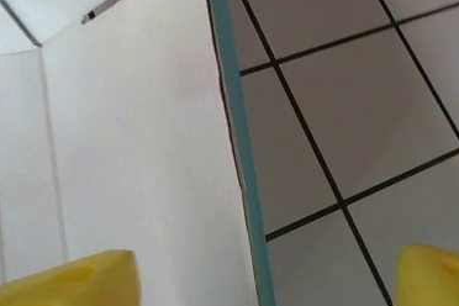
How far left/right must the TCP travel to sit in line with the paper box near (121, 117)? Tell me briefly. Just about 4.8 cm to the left.
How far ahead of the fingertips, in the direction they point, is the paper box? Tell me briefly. I'd say 8.0 cm.
